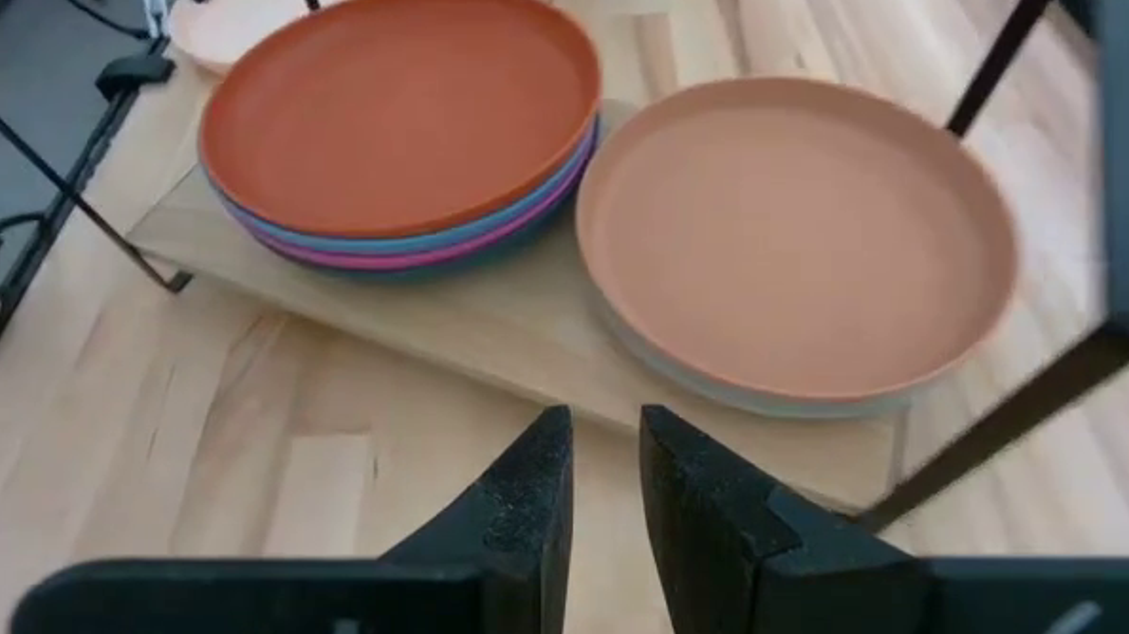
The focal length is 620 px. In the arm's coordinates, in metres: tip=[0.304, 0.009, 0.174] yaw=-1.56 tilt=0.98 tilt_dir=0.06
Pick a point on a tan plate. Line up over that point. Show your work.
Tan plate: pixel (799, 242)
Going straight down, the gripper lands at: (614, 620)
Gap right in the image ≈ 0.101 m
Gap up in the image ≈ 0.163 m
Image right, in the arm's axes = (cos(yaw), sin(yaw)) = (cos(-1.56), sin(-1.56)) = (0.011, -1.000)
Image up, in the arm's axes = (-sin(yaw), cos(yaw)) = (1.000, 0.011)
Move = gap right × image right + gap up × image up = 0.101 × (0.011, -1.000) + 0.163 × (1.000, 0.011) = (0.164, -0.099) m
Goal = tip + move = (0.304, 0.009) + (0.164, -0.099) = (0.468, -0.090) m
Length of the move = √(0.164² + (-0.099)²) = 0.192 m
Already lined up (within 0.02 m)? 0.192 ≥ 0.02, so no
